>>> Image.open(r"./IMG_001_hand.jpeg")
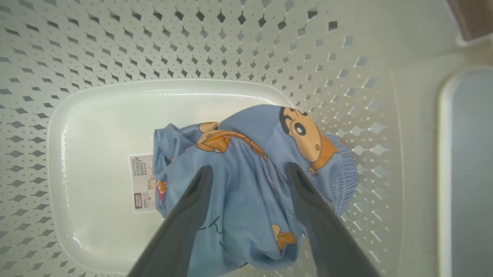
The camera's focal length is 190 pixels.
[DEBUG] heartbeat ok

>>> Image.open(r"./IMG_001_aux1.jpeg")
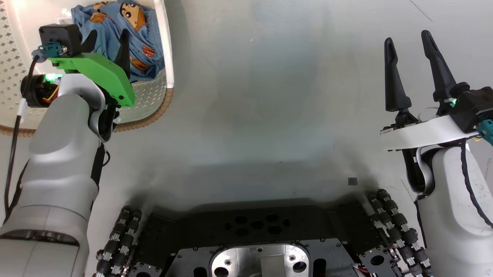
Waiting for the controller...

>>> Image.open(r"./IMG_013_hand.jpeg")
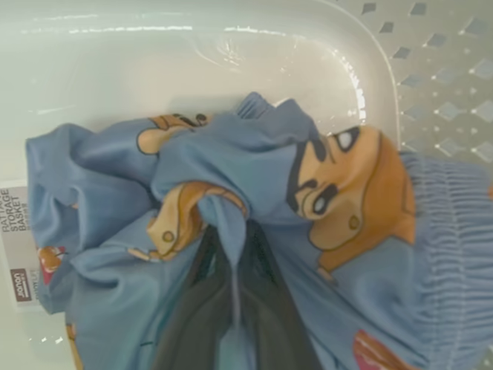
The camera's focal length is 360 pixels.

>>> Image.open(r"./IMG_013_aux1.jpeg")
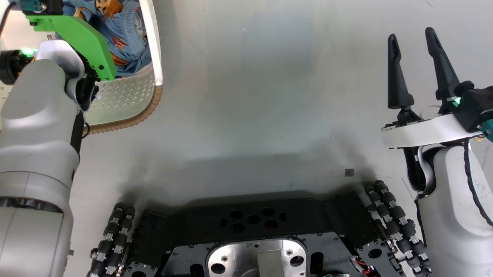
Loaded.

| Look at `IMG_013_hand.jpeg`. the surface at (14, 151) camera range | 0.132 meters |
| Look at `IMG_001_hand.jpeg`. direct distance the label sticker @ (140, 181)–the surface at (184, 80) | 0.103 meters |
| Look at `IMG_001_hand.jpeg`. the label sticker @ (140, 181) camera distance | 0.175 meters |
